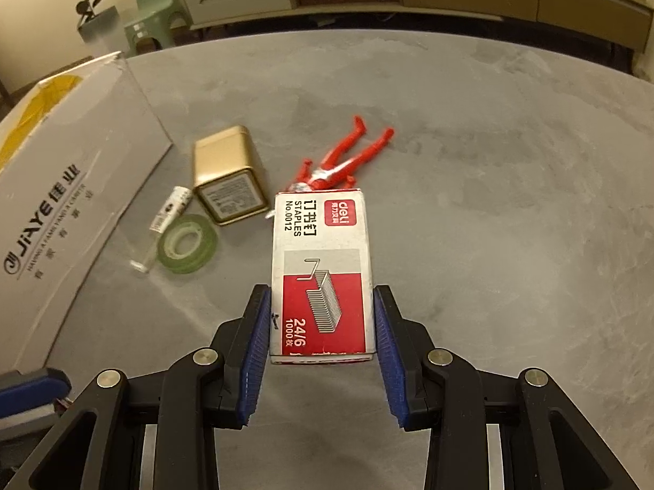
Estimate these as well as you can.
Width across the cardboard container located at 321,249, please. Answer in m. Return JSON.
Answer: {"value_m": 0.036}
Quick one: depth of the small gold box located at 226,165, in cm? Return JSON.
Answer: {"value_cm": 21.6}
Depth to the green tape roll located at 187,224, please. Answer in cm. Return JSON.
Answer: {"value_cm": 24.4}
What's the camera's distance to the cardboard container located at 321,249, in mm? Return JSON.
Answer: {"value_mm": 125}
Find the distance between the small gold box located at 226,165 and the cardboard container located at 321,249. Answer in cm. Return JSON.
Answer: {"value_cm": 12.0}
